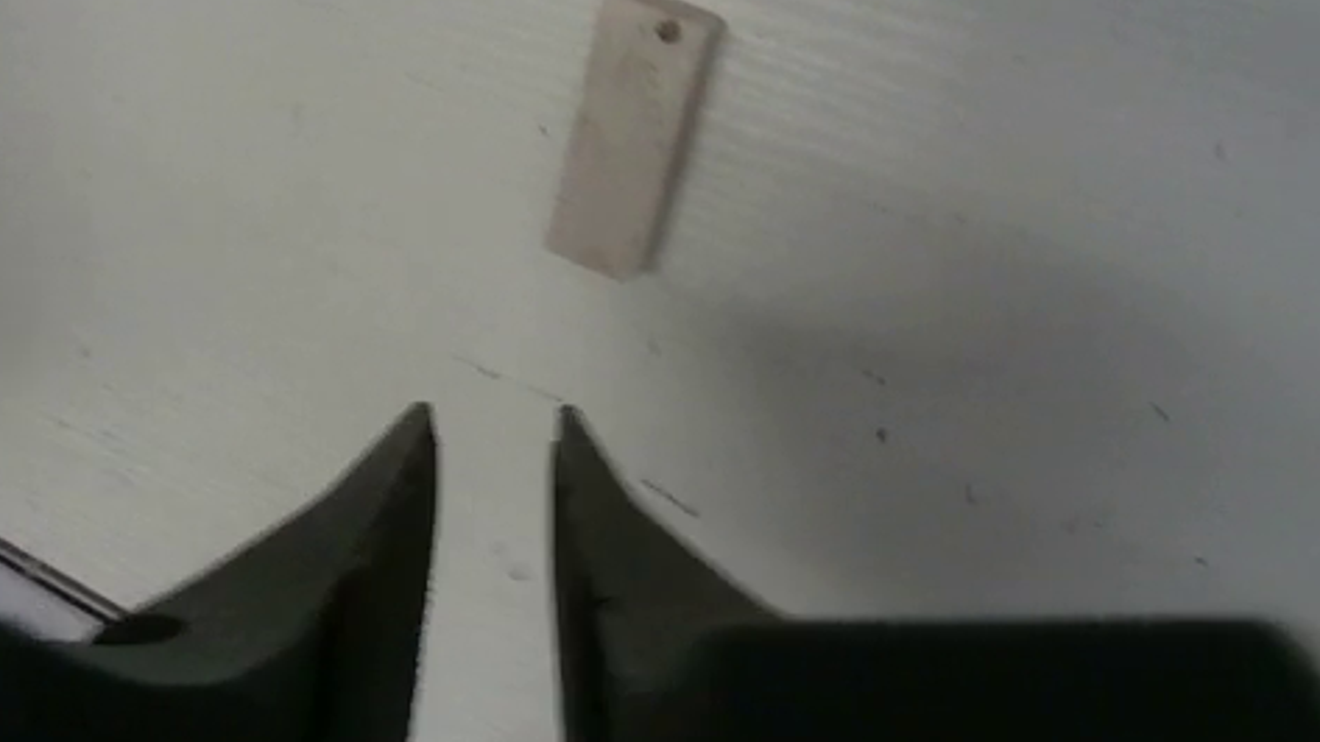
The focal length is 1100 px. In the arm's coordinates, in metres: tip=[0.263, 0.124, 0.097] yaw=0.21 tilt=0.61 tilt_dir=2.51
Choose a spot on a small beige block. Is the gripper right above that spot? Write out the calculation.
Small beige block: pixel (634, 132)
Going straight down, the gripper lands at: (688, 223)
Gap right in the picture ~ -0.009 m
Gap up in the picture ~ 0.020 m
Picture right, in the arm's axes = (cos(yaw), sin(yaw)) = (cos(0.21), sin(0.21)) = (0.978, 0.208)
Picture up, in the arm's axes = (-sin(yaw), cos(yaw)) = (-0.208, 0.978)
Move = gap right * picture right + gap up * picture up = -0.009 * (0.978, 0.208) + 0.020 * (-0.208, 0.978) = (-0.013, 0.018) m
Target = tip + move = (0.263, 0.124) + (-0.013, 0.018) = (0.250, 0.142) m
Length of the move = sqrt((-0.013)**2 + 0.018**2) = 0.022 m
Lined up (within 0.02 m)? 0.022 >= 0.02, so no
